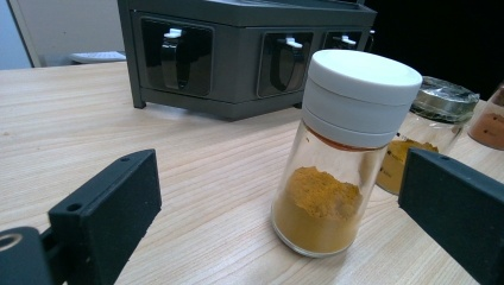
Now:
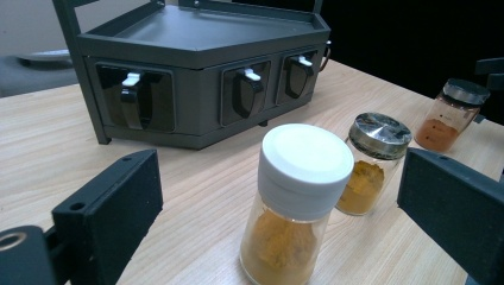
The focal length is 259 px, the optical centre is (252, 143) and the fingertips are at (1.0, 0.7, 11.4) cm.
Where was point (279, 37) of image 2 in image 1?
[324, 9]
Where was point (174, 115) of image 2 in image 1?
[210, 78]
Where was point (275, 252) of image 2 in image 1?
[314, 202]
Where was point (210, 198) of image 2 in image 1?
[241, 163]
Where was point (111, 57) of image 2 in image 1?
[156, 12]
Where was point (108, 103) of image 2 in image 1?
[148, 62]
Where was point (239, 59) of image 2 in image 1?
[282, 25]
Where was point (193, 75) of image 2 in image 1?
[234, 33]
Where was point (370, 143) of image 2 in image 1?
[428, 101]
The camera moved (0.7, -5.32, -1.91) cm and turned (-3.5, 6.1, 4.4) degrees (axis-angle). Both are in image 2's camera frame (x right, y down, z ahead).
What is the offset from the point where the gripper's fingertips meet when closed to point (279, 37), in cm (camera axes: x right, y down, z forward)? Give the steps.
Match in image 1: (324, 9)
Lens distortion: small
Without the rotation = (324, 9) rotated by (3.5, -6.1, -4.4) degrees = (286, -13)
Shift in y = -13 - 37 = -50 px
Pixels from centre = -13 - 143 = -156 px
Depth = (focal length * move down - pixels from centre * move ahead) / shift = (259 * (-5.32) - (-156) * (-1.91)) / (-50) = (-1377.88 - 297.96) / (-50) = -1675.84 / (-50) = 33.5 cm
Right of the camera = (x - centre x) * depth / focal length = (279 - 252) * 33.5 / 259 = 3.5 cm
Down from the camera = (y - centre y) * depth / focal length = (37 - 143) * 33.5 / 259 = -13.7 cm
Offset = (right, down, depth) - fingertips = (3.5, -13.7, 33.5) - (1.0, 0.7, 11.4) = (2.5, -14.4, 22.1) cm
Between the fingers? no
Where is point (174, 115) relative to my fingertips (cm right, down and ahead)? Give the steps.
Match in image 1: (210, 78)
Lens distortion: small
Without the rotation = (210, 78) rotated by (3.5, -6.1, -4.4) degrees = (174, 64)
Shift in y = 64 - 115 = -51 px
Pixels from centre = 64 - 143 = -79 px
Depth = (focal length * move down - pixels from centre * move ahead) / shift = (259 * (-5.32) - (-79) * (-1.91)) / (-51) = (-1377.88 - 150.89) / (-51) = -1528.77 / (-51) = 30.0 cm
Right of the camera = (x - centre x) * depth / focal length = (174 - 252) * 30.0 / 259 = -9.0 cm
Down from the camera = (y - centre y) * depth / focal length = (115 - 143) * 30.0 / 259 = -3.2 cm
Offset = (right, down, depth) - fingertips = (-9.0, -3.2, 30.0) - (1.0, 0.7, 11.4) = (-10.0, -3.9, 18.6) cm
Between the fingers? no
